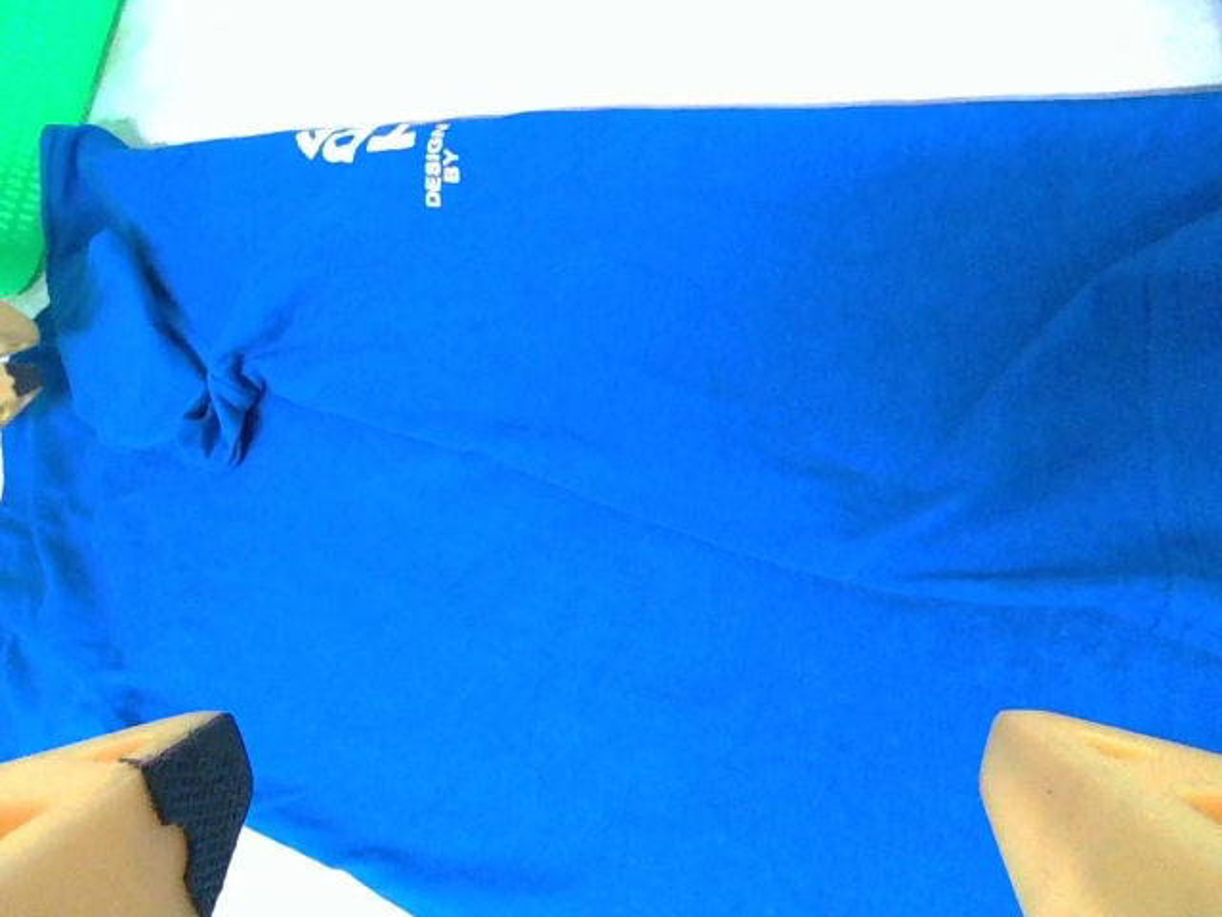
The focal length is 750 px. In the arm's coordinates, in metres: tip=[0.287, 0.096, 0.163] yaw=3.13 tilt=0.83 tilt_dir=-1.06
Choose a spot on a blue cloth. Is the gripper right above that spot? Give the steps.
Blue cloth: at (613, 491)
Where the gripper would land: (853, 691)
Gap right in the image: about -0.076 m
Gap up in the image: about 0.066 m
Image right, in the arm's axes = (cos(yaw), sin(yaw)) = (cos(3.13), sin(3.13)) = (-1.000, 0.012)
Image up, in the arm's axes = (-sin(yaw), cos(yaw)) = (-0.012, -1.000)
Move = gap right * image right + gap up * image up = -0.076 * (-1.000, 0.012) + 0.066 * (-0.012, -1.000) = (0.075, -0.067) m
Goal = tip + move = (0.287, 0.096) + (0.075, -0.067) = (0.362, 0.029) m
Length of the move = sqrt(0.075^2 + (-0.067)^2) = 0.101 m
Lined up (within 0.02 m)? 0.101 >= 0.02, so no
